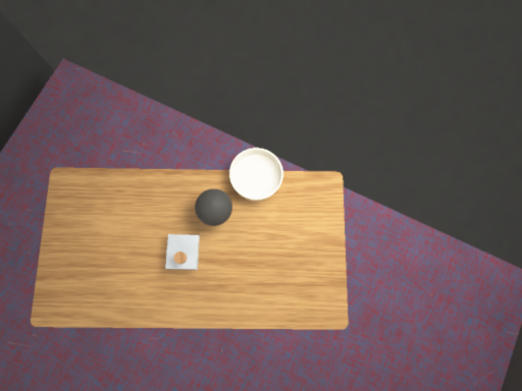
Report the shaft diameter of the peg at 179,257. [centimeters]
~2 centimetres

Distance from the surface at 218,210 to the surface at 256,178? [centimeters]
~11 centimetres

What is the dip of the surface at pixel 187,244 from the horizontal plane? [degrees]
~0 deg

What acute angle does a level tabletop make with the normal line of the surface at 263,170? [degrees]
~90 deg

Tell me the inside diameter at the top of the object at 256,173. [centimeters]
~9 centimetres

